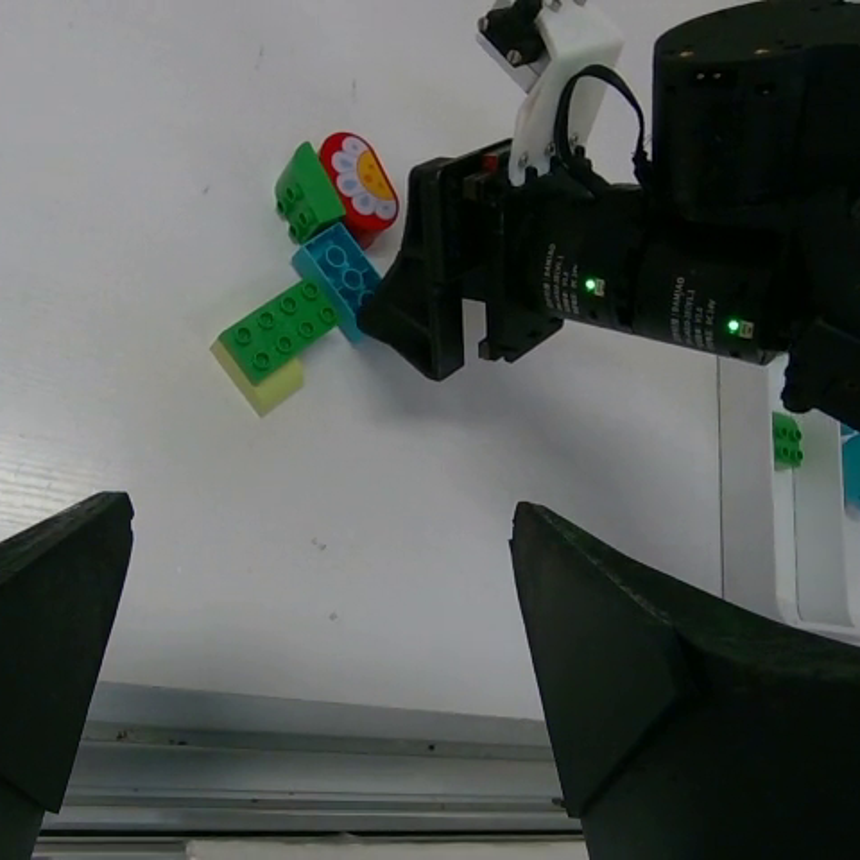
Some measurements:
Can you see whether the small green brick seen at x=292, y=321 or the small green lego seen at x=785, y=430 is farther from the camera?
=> the small green lego
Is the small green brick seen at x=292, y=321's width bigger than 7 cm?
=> no
